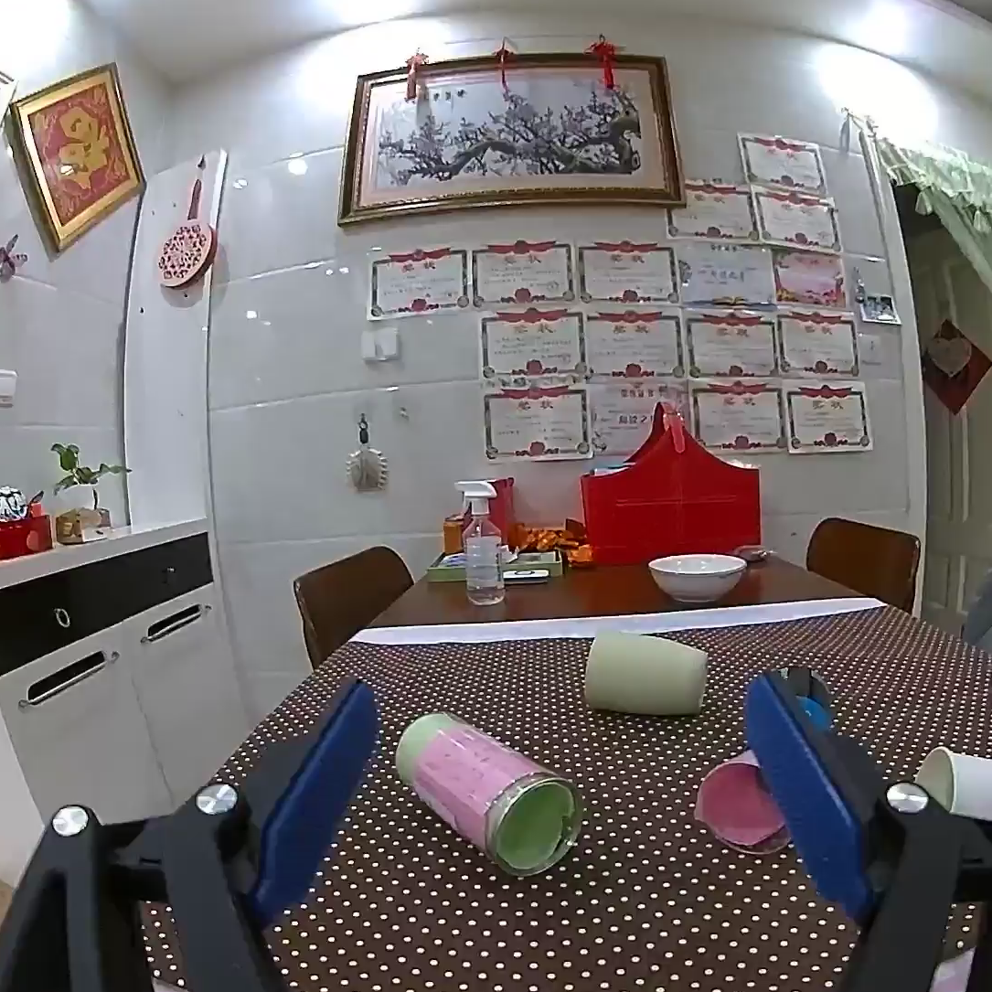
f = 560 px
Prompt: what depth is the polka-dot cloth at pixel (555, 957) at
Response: 23.2 centimetres

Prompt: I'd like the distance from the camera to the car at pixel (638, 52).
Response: no car in view

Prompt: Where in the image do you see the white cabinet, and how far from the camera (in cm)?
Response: (87, 636), 87.9 centimetres

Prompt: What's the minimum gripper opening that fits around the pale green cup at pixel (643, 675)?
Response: 7.5 centimetres

